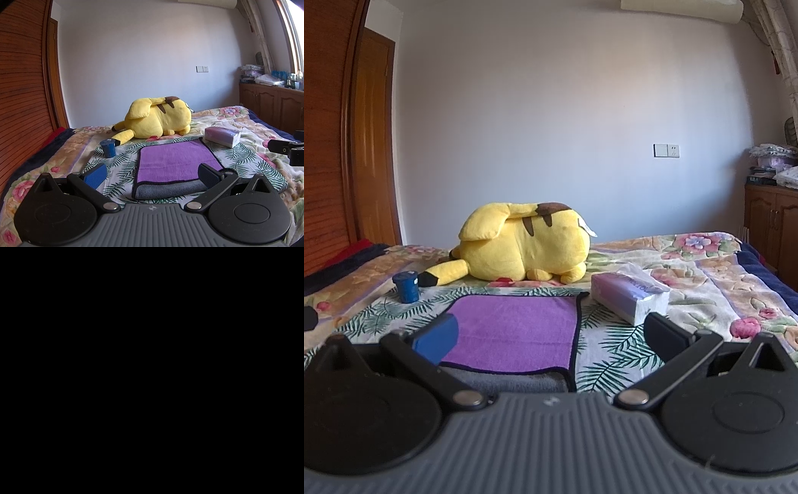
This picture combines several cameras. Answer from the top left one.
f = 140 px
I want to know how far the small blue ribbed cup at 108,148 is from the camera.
Approximately 53.9 centimetres
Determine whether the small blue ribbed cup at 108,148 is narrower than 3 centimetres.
No
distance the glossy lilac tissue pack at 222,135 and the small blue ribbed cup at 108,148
Approximately 46.6 centimetres
